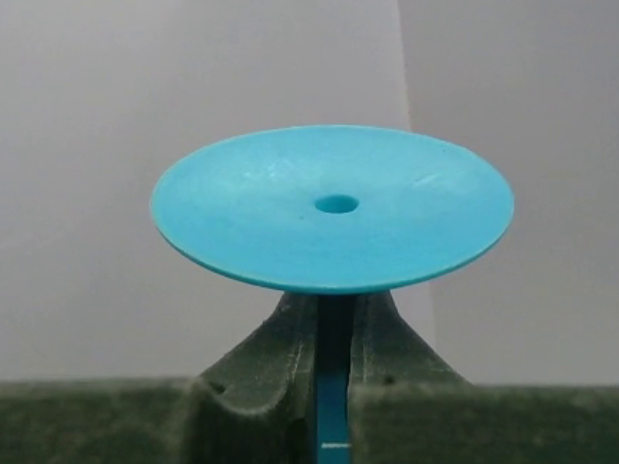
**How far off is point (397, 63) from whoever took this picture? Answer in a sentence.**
The range from the camera to point (397, 63) is 81.2 cm.

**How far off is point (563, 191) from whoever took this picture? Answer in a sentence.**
The range from the camera to point (563, 191) is 67.9 cm.

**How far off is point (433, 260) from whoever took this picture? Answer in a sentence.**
The range from the camera to point (433, 260) is 9.7 cm.

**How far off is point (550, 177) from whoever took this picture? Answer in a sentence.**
The range from the camera to point (550, 177) is 68.6 cm.

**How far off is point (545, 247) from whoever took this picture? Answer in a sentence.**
The range from the camera to point (545, 247) is 72.4 cm.

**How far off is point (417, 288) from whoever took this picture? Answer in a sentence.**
The range from the camera to point (417, 288) is 90.7 cm.

